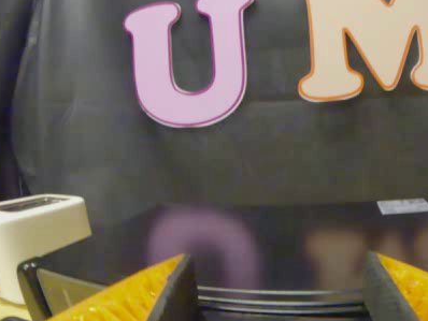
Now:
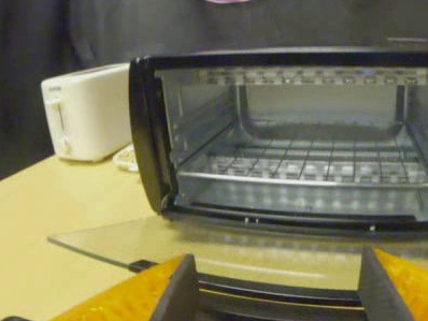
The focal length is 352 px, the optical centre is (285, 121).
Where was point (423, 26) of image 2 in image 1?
[410, 153]
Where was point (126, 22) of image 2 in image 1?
[70, 138]
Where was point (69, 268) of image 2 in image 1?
out of view
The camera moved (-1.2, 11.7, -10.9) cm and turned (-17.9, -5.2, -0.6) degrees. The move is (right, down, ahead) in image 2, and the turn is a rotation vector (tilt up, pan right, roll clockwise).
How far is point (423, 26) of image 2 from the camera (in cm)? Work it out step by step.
Same point in image 1: (410, 153)
Lens distortion: too large to triangulate
Depth by eye ~ 69.5 cm
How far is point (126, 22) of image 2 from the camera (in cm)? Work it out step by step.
Same point in image 1: (70, 138)
Lens distortion: too large to triangulate
Depth by eye ~ 85.9 cm
